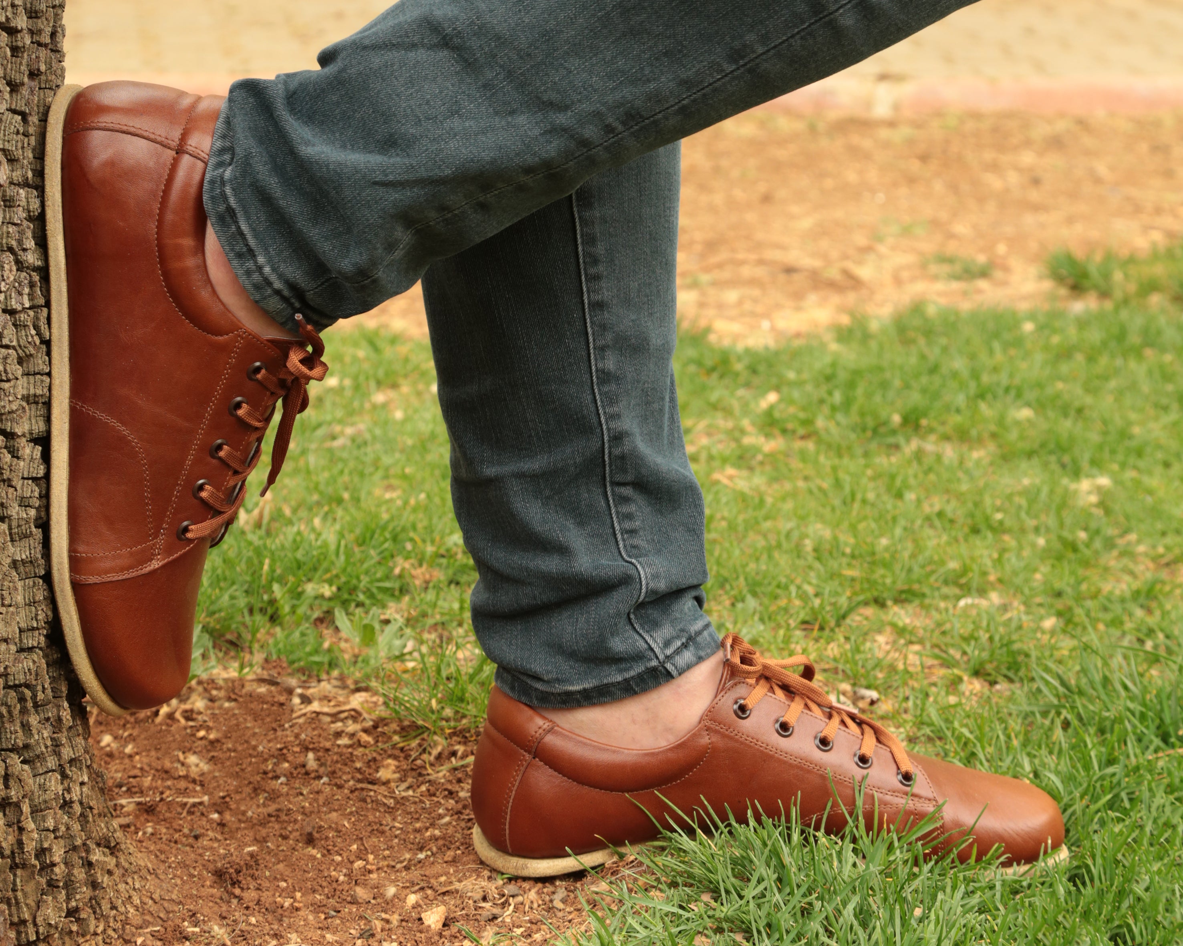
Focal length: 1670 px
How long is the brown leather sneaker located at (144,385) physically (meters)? Approximately 0.291 m.
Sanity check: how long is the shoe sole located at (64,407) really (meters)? Approximately 0.289 m.
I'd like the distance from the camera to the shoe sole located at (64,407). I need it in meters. Approximately 0.776 m.
